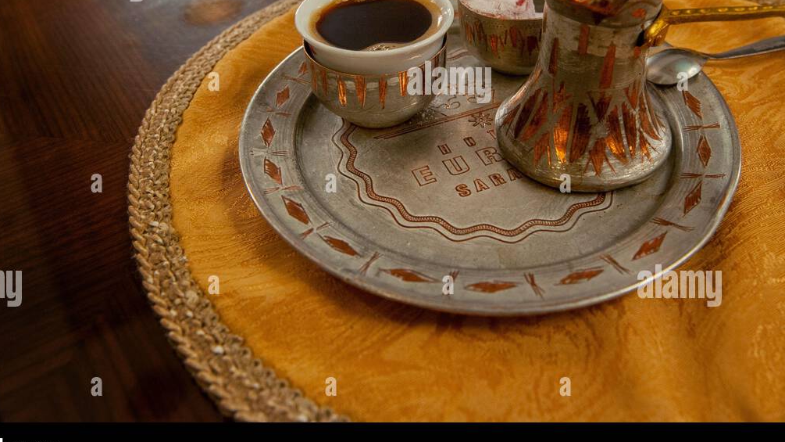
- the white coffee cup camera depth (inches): 12.8
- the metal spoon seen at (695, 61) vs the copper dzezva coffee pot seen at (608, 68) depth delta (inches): 3.3
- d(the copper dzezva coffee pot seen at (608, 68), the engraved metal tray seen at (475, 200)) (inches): 2.9
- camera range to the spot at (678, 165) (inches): 13.3
